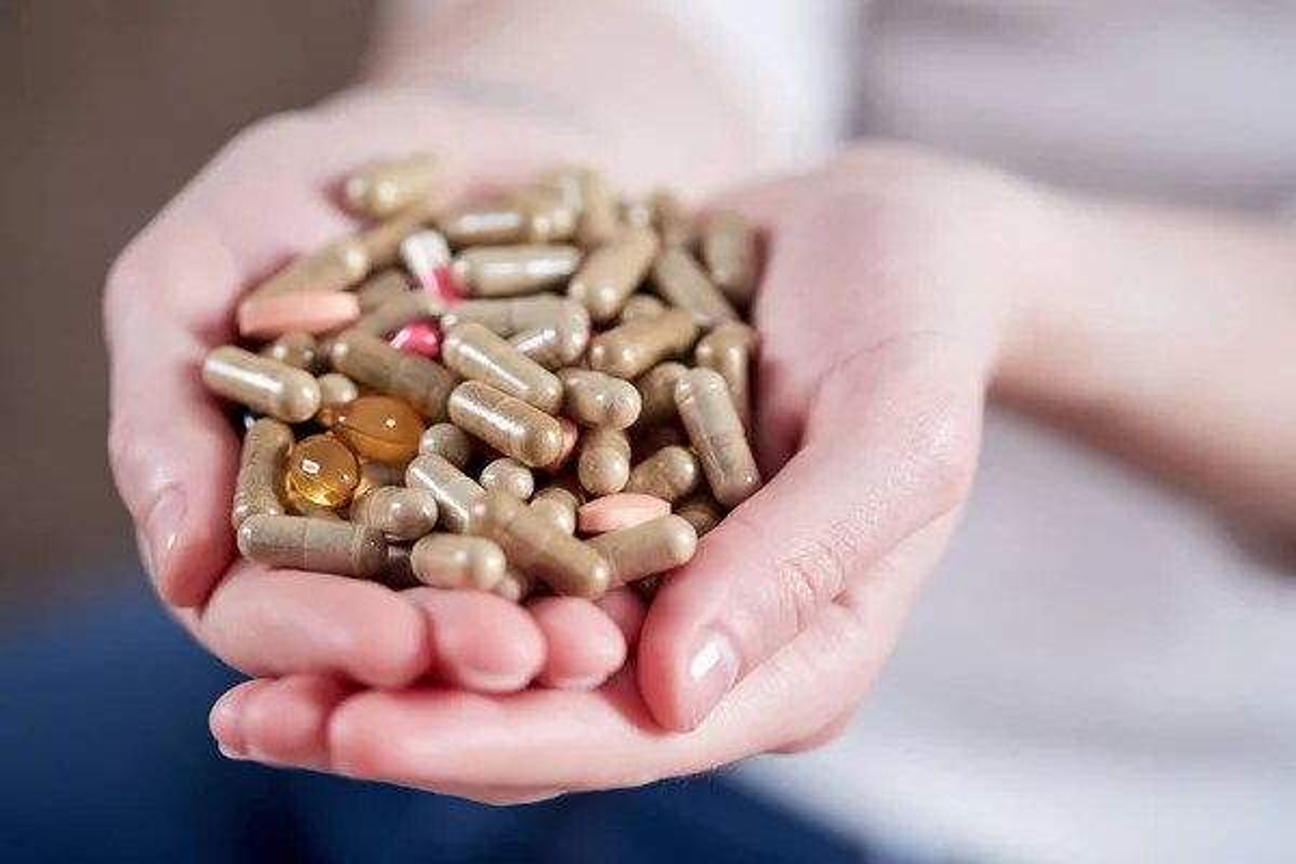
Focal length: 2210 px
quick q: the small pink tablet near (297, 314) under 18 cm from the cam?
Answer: no
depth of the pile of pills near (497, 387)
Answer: 33.0 cm
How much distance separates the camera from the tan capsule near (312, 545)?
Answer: 29.7 cm
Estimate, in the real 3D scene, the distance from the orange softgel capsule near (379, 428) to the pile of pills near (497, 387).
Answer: 1.9 cm
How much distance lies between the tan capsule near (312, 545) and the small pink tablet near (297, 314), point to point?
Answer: 6.4 cm
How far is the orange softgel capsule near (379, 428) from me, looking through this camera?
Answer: 32.9 cm
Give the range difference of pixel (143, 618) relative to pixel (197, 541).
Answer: 14.9 cm
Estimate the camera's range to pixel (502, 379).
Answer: 33.0 cm
